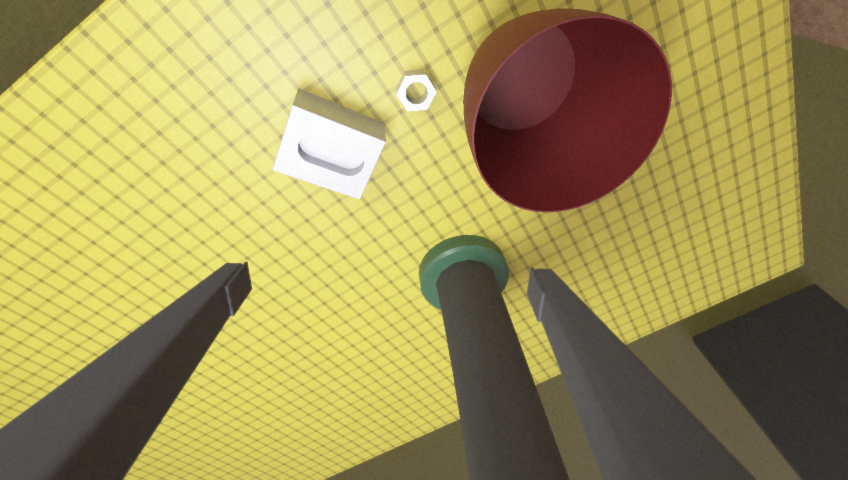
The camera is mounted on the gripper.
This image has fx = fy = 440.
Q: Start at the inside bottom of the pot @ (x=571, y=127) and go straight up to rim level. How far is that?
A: 3.9in
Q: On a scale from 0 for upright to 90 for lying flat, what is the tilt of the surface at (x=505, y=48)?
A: 3°
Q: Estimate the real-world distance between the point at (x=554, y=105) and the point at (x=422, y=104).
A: 4.3in
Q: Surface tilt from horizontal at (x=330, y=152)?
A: 0°
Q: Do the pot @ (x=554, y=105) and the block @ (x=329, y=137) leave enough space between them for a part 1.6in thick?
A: yep
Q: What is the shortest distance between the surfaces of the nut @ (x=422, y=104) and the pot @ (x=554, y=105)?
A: 0.8in
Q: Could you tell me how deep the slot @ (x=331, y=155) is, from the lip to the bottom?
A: 0.5in
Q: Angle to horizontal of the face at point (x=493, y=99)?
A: 0°
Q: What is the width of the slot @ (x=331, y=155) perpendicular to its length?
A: 0.9in
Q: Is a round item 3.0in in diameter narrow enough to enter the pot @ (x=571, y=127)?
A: yep
